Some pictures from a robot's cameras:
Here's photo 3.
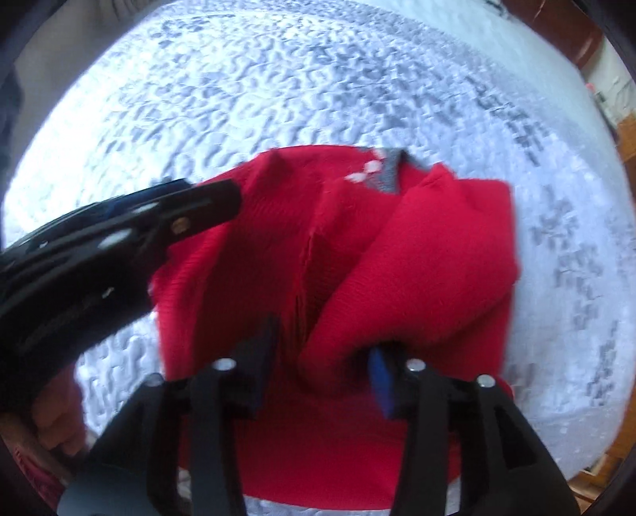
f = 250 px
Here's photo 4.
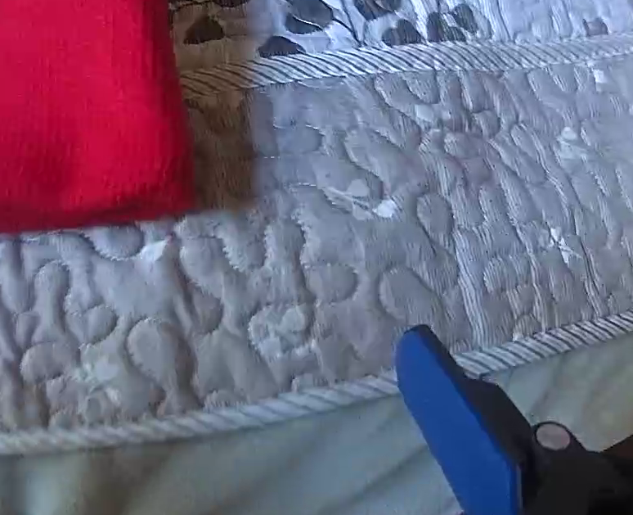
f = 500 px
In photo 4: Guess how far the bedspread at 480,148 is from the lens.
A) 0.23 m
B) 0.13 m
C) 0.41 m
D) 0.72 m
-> A
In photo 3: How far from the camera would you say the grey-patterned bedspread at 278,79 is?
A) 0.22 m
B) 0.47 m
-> A
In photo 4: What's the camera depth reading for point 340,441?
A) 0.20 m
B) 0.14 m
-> A
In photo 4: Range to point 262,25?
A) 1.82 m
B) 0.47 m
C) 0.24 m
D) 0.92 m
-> C
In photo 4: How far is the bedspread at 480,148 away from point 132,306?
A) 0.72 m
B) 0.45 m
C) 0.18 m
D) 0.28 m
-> C
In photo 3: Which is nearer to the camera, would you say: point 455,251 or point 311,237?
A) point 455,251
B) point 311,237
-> A
